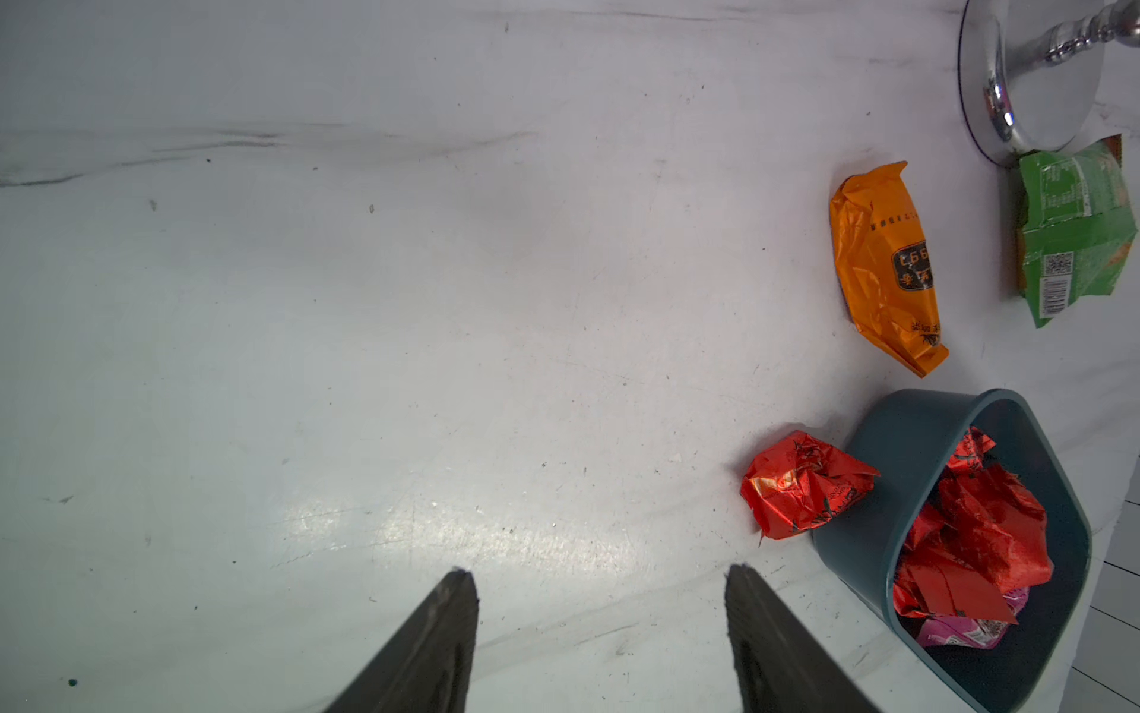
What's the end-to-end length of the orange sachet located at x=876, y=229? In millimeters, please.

The estimated length of the orange sachet located at x=876, y=229 is 123 millimeters.

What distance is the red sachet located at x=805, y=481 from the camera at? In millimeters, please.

In this image, the depth of the red sachet located at x=805, y=481 is roughly 254 millimeters.

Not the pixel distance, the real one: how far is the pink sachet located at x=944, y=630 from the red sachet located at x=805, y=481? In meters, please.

The distance of the pink sachet located at x=944, y=630 from the red sachet located at x=805, y=481 is about 0.194 meters.

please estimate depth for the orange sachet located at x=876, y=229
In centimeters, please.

From the viewpoint of this photo, the orange sachet located at x=876, y=229 is 24.8 centimeters away.

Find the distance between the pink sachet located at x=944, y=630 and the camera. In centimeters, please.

The pink sachet located at x=944, y=630 lies at roughly 30.8 centimeters from the camera.

